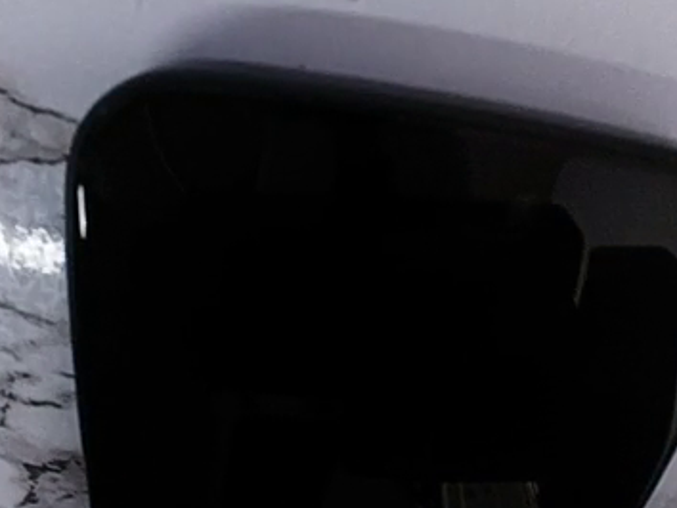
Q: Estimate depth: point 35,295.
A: 0.075 m
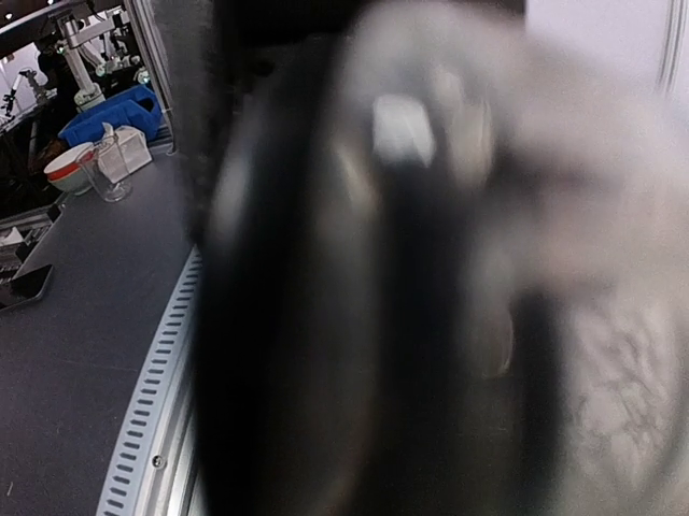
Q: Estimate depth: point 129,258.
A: 0.435 m
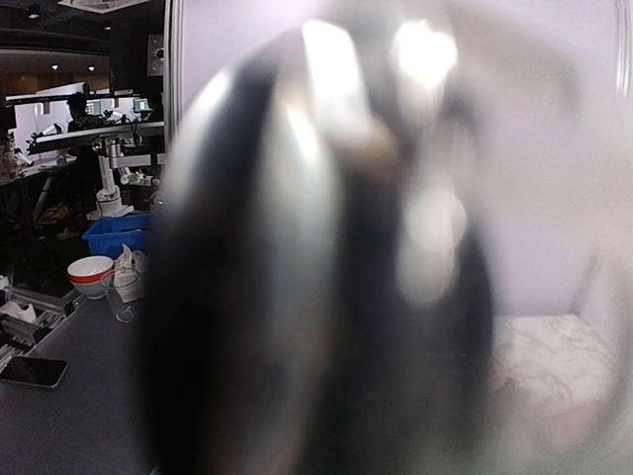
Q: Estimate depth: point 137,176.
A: 1.144 m
